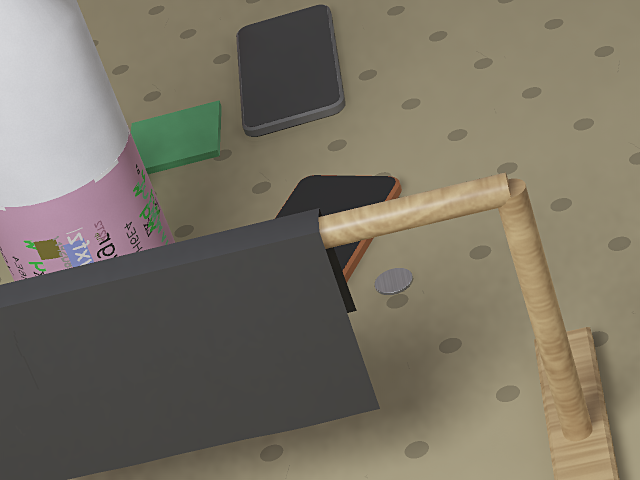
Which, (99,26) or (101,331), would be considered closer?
(101,331)

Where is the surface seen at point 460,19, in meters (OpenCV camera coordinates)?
(0.096, -0.150, 1.349)

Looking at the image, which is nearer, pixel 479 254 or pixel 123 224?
pixel 123 224

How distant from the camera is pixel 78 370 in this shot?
93.0cm

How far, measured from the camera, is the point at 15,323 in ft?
3.01

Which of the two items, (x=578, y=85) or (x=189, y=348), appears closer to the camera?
(x=189, y=348)

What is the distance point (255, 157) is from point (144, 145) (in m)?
0.09

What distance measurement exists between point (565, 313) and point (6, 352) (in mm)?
311

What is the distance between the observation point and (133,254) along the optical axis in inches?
36.03

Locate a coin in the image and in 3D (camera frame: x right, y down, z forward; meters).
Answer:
[393, 281], at (0.042, 0.024, 1.127)

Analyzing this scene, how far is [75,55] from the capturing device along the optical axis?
98.2cm

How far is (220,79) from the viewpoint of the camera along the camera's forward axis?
1.38 metres

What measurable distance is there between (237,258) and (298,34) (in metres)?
0.51

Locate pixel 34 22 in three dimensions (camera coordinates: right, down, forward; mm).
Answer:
(-139, -106, 965)

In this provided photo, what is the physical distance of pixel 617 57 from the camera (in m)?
1.25

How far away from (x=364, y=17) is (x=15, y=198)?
44.9 centimetres

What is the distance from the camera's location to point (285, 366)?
0.93 metres

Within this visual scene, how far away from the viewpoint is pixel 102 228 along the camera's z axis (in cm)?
102.0
